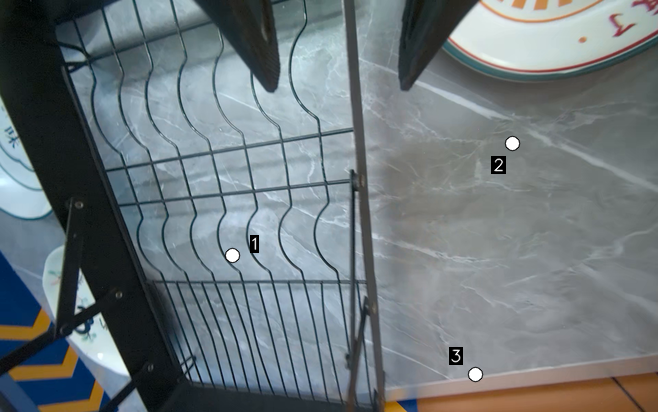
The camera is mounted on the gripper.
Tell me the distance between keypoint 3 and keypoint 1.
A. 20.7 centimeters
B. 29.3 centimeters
B.

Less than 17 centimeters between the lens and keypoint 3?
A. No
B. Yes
A.

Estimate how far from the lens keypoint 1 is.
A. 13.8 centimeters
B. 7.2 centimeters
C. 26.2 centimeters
C.

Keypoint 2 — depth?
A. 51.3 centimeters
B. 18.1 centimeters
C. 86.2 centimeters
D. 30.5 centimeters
B.

